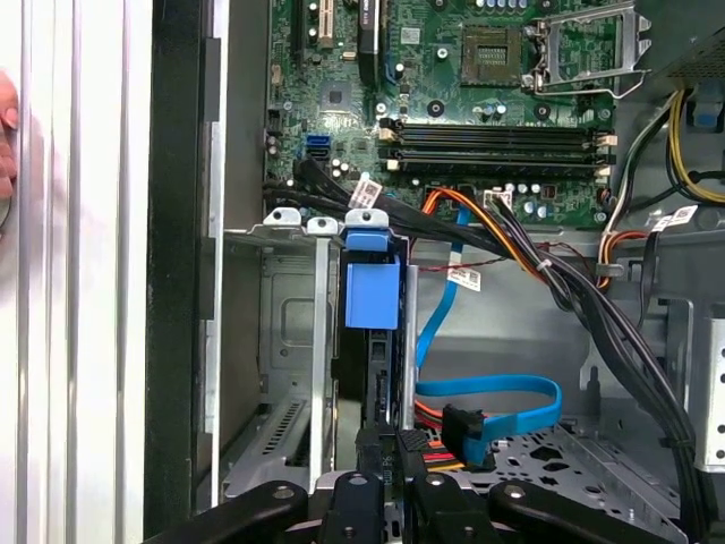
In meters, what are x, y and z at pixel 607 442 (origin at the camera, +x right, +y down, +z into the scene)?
(0.174, 0.116, 0.314)

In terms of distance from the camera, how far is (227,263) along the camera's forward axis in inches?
9.83

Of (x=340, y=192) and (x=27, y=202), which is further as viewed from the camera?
(x=27, y=202)

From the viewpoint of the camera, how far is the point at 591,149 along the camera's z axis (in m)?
0.31

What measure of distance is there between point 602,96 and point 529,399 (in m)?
0.23

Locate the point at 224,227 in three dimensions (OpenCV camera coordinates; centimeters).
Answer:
(-5.4, -2.0, 17.9)

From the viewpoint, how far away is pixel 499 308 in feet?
1.13

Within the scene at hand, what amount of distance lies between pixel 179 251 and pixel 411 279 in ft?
0.31

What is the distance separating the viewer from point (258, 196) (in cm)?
31.1

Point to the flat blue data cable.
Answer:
(499, 384)

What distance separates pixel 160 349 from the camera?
0.17m

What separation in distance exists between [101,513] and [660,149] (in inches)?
20.25

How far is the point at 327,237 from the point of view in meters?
0.19

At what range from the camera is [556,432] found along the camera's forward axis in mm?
322

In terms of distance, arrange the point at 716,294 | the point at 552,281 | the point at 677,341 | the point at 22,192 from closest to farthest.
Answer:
1. the point at 716,294
2. the point at 552,281
3. the point at 677,341
4. the point at 22,192

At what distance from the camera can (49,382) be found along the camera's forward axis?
356 mm

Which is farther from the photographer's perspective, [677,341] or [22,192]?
[22,192]

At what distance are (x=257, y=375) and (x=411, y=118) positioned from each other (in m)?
0.22
